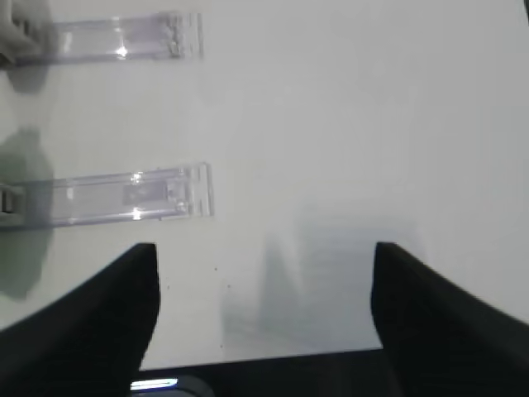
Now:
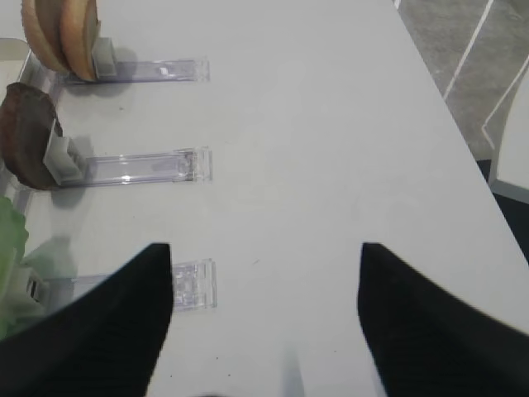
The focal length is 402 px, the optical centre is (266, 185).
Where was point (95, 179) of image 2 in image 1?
[57, 55]
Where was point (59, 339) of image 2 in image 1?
on the gripper
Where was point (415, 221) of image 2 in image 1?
[445, 114]
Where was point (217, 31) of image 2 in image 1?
out of view
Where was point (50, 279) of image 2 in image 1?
[24, 182]
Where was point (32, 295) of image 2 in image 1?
[4, 208]
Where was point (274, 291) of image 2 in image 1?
[277, 198]
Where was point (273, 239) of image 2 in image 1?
[276, 136]
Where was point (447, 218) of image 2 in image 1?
[483, 111]
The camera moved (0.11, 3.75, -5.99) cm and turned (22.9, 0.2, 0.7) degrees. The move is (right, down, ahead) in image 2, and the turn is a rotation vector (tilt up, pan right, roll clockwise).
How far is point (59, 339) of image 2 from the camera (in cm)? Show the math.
Match in image 1: it moves with the camera, so can't triangulate
Depth by eye ≈ 7.0 cm
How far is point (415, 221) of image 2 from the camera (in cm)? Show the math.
Match in image 1: (445, 114)
Lens distortion: small
Corrected for the turn = (445, 114) rotated by (-22.9, -0.2, -0.7) degrees = (445, 275)
Shift in y = 275 − 221 = 54 px
Pixels from centre = 275 − 185 = 90 px
Depth = (focal length × move down − pixels from centre × move ahead) ÷ shift = (402 × 3.75 − 90 × (-5.99)) ÷ 54 = (1507.5 − (-539.1)) ÷ 54 = 2046.6 ÷ 54 = 37.9 cm
